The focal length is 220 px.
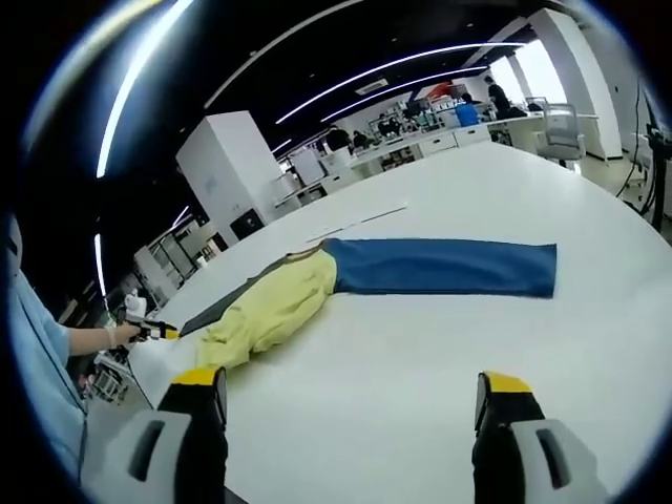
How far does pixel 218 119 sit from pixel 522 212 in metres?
3.419

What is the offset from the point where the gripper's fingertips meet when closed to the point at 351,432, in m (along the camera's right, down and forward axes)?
(-0.009, 0.078, 0.019)

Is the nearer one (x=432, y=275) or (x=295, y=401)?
(x=295, y=401)

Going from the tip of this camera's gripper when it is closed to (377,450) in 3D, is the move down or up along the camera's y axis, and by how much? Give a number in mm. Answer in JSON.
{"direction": "down", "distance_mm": 80}

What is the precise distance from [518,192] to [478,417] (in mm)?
409

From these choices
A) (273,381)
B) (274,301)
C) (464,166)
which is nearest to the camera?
(273,381)

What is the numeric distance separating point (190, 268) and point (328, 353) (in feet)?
20.688

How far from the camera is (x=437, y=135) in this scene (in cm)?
178.6

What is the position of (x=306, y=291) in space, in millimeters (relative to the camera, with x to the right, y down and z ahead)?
(-67, 35, 352)

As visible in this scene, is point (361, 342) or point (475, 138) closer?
point (361, 342)

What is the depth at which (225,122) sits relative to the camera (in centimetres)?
224.8

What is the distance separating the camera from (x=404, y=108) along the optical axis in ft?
14.417

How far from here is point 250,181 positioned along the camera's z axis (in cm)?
258.5

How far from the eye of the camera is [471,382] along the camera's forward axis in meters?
0.135

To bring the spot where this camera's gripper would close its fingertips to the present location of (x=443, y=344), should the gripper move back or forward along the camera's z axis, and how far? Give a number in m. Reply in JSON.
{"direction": "forward", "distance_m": 0.050}

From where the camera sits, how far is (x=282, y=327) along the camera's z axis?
0.277 metres

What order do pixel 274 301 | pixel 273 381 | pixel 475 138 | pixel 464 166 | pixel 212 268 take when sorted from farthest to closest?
pixel 475 138, pixel 212 268, pixel 464 166, pixel 274 301, pixel 273 381

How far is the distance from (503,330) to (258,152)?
3.517 m

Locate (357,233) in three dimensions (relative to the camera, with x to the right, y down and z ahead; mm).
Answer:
(21, -80, 486)

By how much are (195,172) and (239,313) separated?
10.715ft

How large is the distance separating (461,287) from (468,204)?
8.93 inches

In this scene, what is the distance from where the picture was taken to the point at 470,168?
1.686ft

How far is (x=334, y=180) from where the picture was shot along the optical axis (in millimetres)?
2304

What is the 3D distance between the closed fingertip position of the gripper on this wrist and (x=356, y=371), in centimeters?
8.4

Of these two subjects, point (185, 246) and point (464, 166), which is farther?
point (185, 246)

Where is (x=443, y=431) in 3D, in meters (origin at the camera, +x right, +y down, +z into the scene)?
(0.068, 0.114, 0.116)

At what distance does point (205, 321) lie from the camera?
50.5cm
